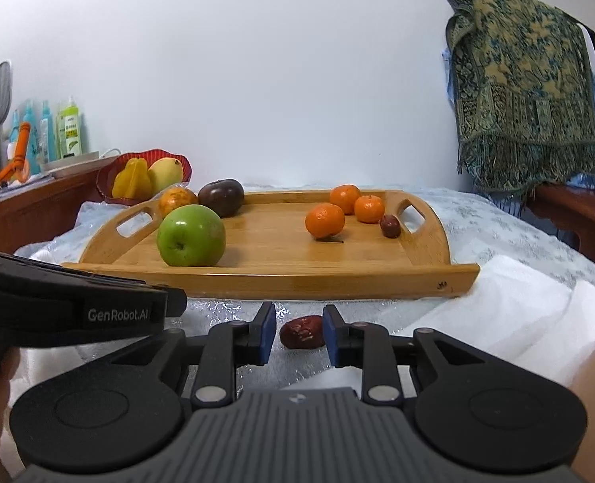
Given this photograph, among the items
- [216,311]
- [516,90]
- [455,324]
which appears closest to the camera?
[455,324]

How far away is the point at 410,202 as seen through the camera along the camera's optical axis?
0.331m

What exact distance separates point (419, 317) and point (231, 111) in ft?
2.366

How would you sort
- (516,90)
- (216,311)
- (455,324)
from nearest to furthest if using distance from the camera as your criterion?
(455,324) < (216,311) < (516,90)

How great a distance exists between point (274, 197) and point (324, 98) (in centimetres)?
42.1

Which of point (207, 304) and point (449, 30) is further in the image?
point (449, 30)

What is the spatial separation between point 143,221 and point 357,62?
0.652 m

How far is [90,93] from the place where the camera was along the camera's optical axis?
2.286 ft

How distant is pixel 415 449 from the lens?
39mm

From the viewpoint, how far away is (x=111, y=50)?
647 mm

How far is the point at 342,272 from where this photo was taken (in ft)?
0.671

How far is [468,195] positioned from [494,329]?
48.1 centimetres

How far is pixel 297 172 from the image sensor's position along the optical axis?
785 millimetres

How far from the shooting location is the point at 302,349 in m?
0.164

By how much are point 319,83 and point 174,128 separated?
16.51 inches

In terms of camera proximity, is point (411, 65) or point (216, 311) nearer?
point (216, 311)

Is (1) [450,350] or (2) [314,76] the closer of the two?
(1) [450,350]

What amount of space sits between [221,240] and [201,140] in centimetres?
62.3

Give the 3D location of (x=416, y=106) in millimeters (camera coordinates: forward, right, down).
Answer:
(704, 326, -369)

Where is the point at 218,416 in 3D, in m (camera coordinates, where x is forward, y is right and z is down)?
(0.049, -0.016, 0.034)

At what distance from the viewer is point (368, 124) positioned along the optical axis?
730mm

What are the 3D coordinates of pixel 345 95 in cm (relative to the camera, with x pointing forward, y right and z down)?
(70.7, 12.6, -38.3)

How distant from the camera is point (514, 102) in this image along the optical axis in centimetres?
56.4
